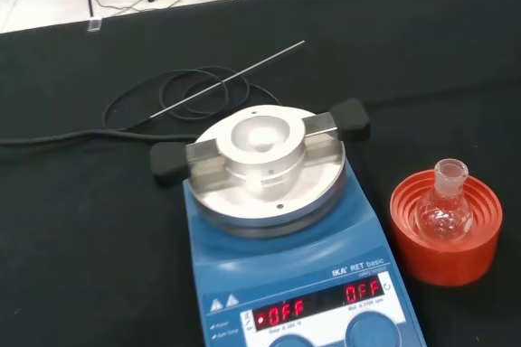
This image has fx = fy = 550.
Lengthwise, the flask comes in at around 2.8 in.
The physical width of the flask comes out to 1.6 in.
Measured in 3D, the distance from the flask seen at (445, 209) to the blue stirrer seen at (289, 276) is 5.7 in.
